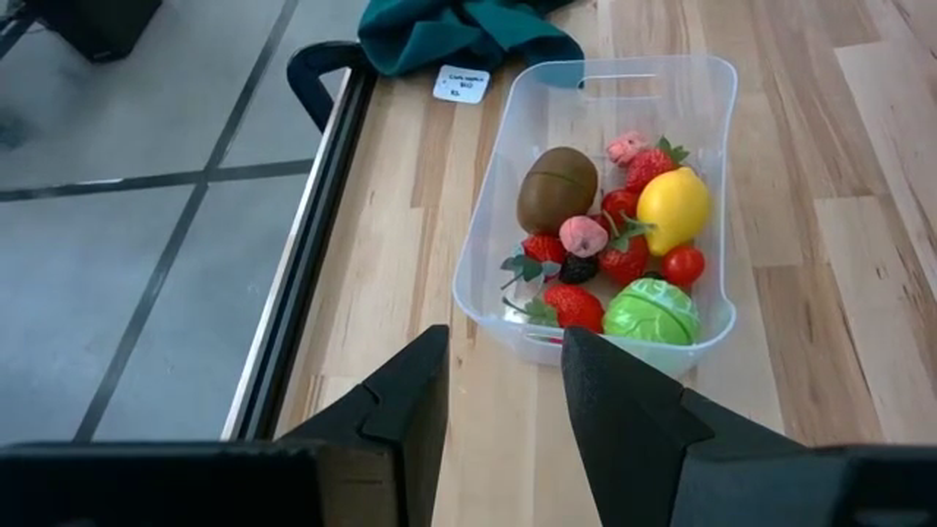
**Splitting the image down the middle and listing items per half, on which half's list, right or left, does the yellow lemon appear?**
right

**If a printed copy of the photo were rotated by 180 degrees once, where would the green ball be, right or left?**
left

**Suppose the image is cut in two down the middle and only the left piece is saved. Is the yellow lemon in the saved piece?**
no

